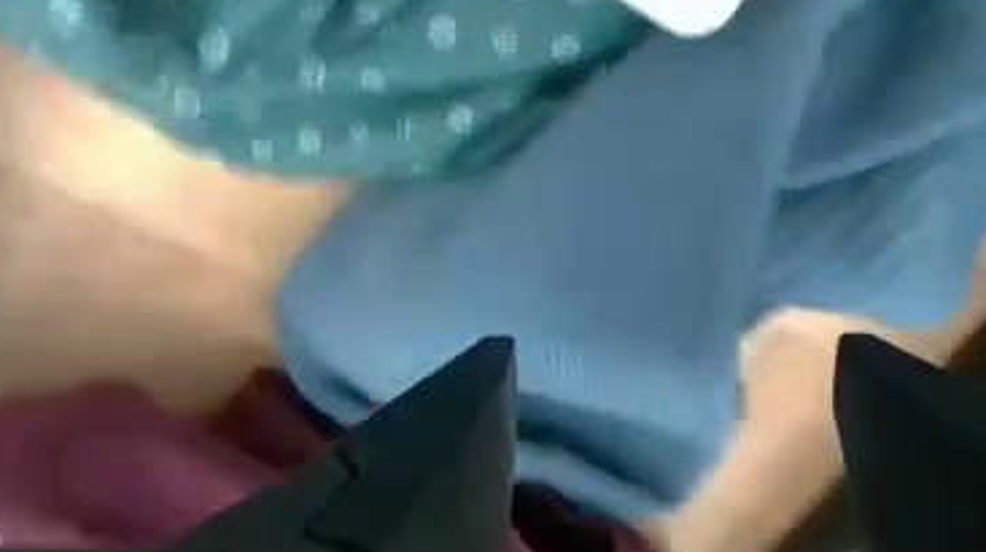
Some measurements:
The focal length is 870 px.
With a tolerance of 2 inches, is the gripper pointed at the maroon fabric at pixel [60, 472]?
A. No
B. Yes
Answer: A.
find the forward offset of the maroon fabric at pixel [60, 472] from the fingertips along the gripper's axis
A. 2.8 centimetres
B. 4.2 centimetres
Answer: A.
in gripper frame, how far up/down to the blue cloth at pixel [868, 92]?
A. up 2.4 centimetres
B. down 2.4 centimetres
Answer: A.
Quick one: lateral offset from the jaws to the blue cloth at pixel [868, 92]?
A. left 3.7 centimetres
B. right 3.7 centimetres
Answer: B.
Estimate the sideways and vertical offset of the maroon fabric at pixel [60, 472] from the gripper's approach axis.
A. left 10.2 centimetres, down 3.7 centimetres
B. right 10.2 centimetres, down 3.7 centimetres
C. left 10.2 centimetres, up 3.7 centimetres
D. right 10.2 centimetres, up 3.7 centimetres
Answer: A.
